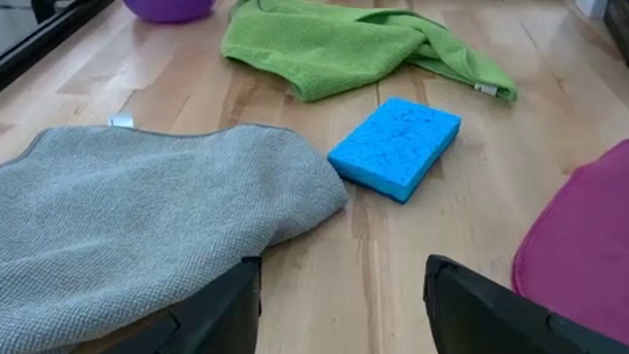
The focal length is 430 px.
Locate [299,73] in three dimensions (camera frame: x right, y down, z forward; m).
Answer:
(-0.014, -0.094, 0.399)

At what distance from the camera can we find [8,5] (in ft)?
9.390

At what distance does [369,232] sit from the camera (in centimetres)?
27.1

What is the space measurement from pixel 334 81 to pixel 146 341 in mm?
359

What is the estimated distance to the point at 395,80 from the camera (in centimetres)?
43.0

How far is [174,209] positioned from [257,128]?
88mm

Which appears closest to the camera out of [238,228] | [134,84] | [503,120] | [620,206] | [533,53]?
[238,228]

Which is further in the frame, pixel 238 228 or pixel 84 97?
pixel 84 97

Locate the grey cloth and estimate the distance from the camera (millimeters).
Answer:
[104, 226], 256 millimeters

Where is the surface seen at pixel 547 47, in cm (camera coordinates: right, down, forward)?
(26.1, -14.5, 49.4)

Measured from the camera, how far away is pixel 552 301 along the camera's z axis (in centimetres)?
22.8

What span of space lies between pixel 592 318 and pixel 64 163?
0.351 m

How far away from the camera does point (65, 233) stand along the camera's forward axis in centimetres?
24.9

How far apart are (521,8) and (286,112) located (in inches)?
15.70

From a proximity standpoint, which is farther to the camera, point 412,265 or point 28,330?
point 412,265

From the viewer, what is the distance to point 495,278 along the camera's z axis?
0.243 m

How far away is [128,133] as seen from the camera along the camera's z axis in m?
0.336

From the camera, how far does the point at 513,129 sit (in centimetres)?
36.4
